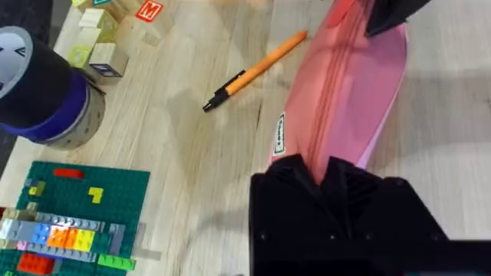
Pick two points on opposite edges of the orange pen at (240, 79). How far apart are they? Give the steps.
Actual size ≈ 14.3 cm
Edges: (203, 108), (306, 30)
Size in pixels = sqrt((306 - 203)^2 + (108 - 30)^2) = 129 px
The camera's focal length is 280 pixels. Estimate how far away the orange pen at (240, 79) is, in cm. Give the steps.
Distance = focal length * actual size / size in pixels = 280 * 14.3 / 129 = 31.0 cm
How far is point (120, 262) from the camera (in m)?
0.221
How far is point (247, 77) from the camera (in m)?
0.306
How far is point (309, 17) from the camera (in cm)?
32.4
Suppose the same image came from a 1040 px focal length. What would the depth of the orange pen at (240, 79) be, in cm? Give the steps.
Distance = focal length * actual size / size in pixels = 1040 * 14.3 / 129 = 115.3 cm
